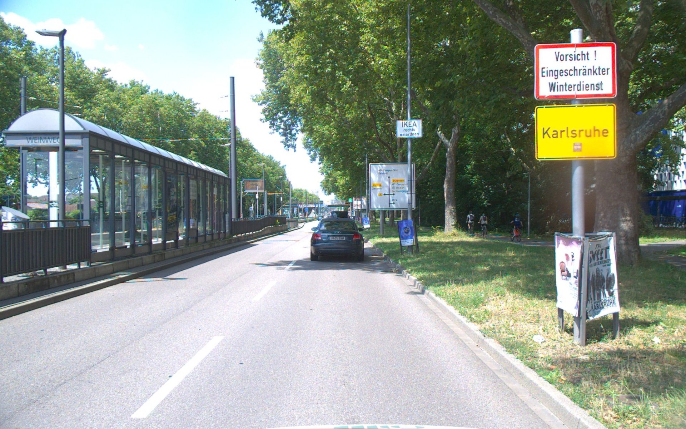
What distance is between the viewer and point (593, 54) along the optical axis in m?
6.58

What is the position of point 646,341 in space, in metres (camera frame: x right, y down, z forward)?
(3.49, 1.46, 6.76)

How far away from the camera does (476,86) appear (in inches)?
776

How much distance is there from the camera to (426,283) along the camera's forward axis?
486 inches

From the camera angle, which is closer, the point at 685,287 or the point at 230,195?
the point at 685,287

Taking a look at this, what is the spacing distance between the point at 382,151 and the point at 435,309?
45178mm

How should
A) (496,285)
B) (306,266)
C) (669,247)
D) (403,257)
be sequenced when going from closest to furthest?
(496,285) → (306,266) → (403,257) → (669,247)

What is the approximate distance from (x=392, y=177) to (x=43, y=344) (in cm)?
3526

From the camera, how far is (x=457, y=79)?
19.6 metres

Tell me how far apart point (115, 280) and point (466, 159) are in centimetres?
5179

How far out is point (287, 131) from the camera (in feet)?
164

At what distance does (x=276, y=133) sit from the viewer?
50.5m

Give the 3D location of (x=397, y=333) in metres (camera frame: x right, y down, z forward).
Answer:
(0.66, 1.59, 7.86)

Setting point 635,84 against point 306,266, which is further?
point 306,266

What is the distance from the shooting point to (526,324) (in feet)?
25.4

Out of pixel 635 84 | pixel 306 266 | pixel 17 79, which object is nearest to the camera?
pixel 635 84

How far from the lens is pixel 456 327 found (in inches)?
334

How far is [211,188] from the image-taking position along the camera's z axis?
2489 centimetres

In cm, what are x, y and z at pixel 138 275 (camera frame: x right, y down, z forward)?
(-507, 149, 1390)

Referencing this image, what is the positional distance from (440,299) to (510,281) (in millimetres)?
2370

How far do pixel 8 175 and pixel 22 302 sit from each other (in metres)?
52.6

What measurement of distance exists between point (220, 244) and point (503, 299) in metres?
17.7

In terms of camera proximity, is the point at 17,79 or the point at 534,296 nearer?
the point at 534,296
